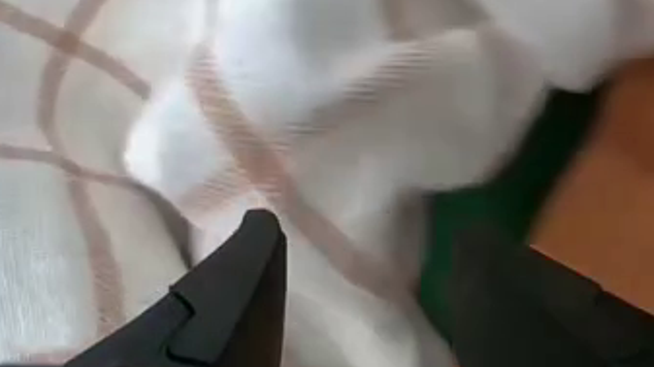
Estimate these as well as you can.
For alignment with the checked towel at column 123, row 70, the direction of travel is left.
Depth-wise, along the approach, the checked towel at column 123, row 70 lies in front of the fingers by 0.089m.
